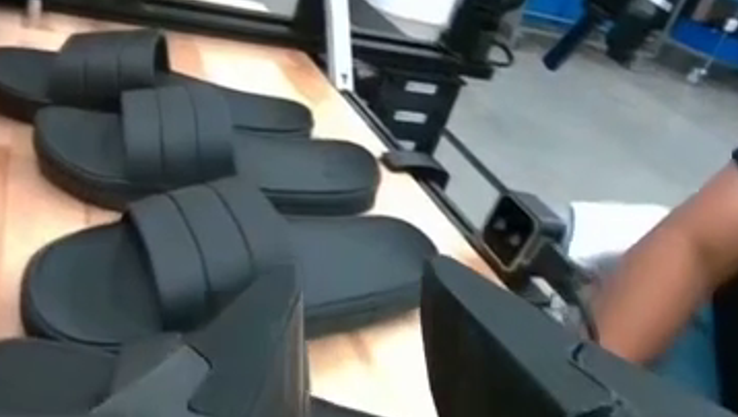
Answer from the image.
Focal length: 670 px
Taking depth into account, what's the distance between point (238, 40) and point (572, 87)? Just about 4.301 m.
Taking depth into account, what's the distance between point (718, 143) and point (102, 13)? Just about 4.677 m.
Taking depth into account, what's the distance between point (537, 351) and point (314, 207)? Just about 0.396 m.
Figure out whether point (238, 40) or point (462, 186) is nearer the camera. Going with point (238, 40).
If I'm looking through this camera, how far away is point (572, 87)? 4.738 m from the camera.
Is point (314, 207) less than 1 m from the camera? yes
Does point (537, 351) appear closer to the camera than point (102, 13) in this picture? yes
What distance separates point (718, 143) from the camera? Around 4.591 m.
